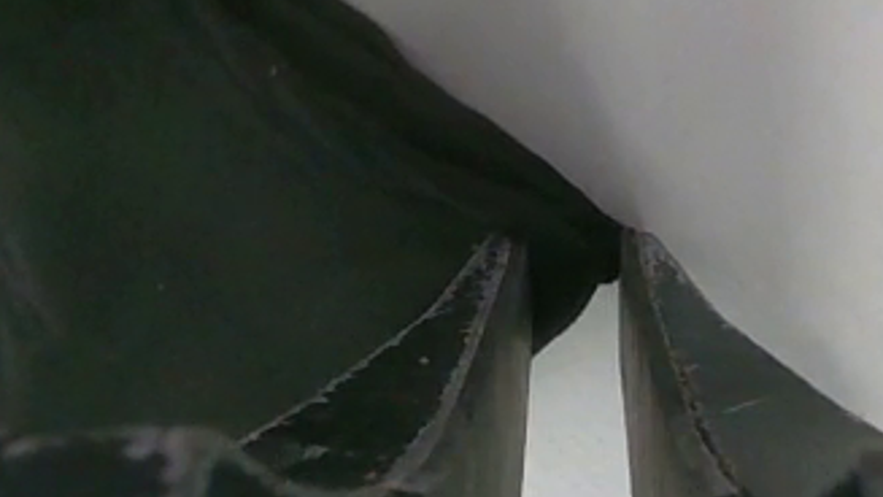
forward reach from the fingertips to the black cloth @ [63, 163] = 28 millimeters
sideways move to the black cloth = Left: 90 millimeters
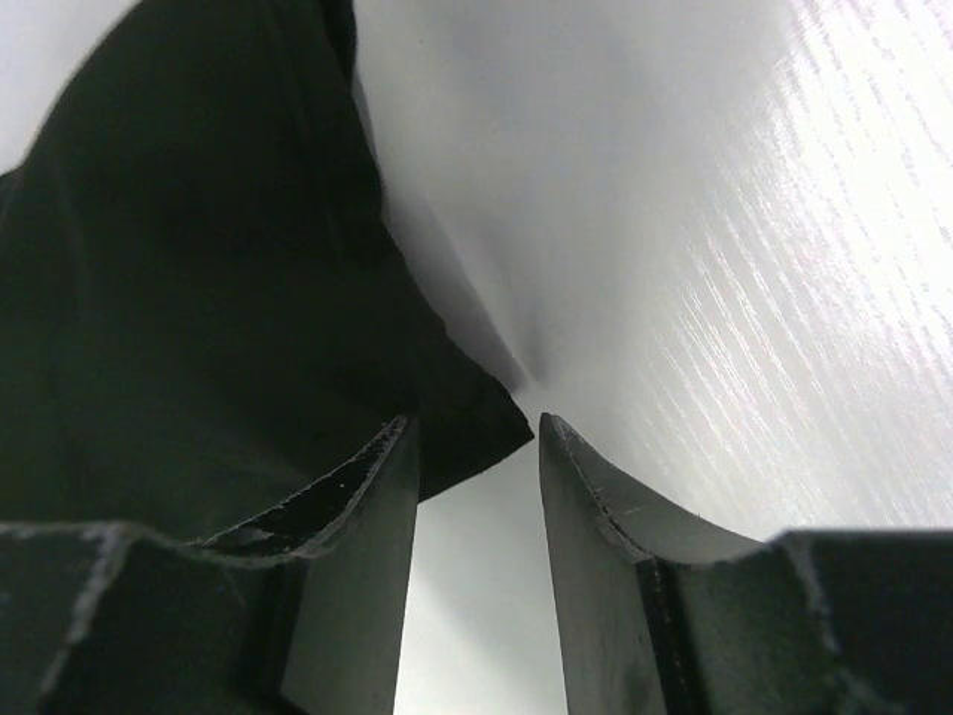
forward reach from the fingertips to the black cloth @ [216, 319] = 35 millimeters
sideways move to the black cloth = Left: 75 millimeters
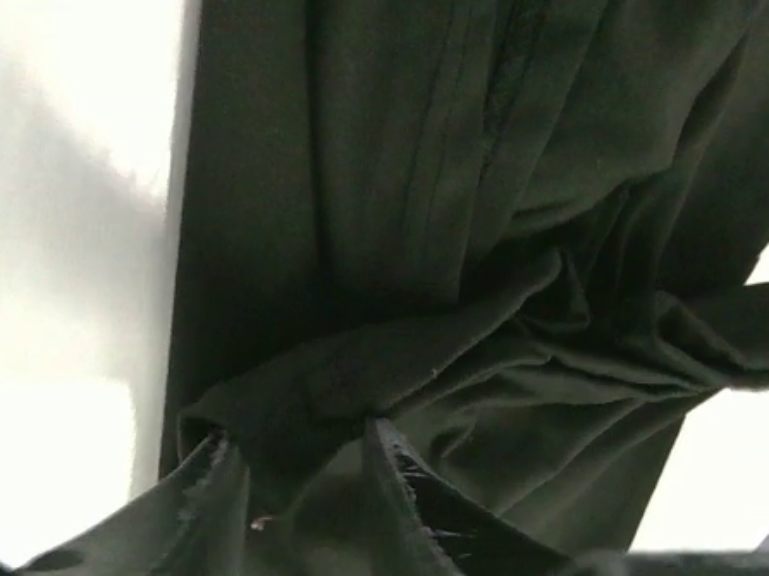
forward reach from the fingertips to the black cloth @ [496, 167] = 43 millimeters
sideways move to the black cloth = Right: 42 millimeters
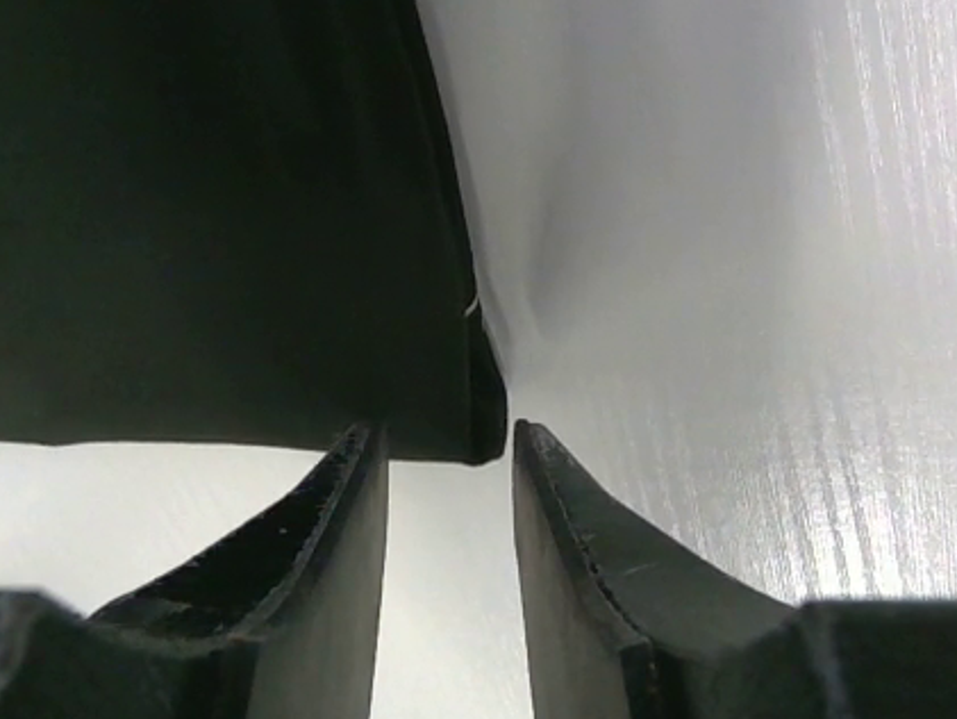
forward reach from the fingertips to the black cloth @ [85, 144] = 50 millimeters
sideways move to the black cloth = Left: 67 millimeters
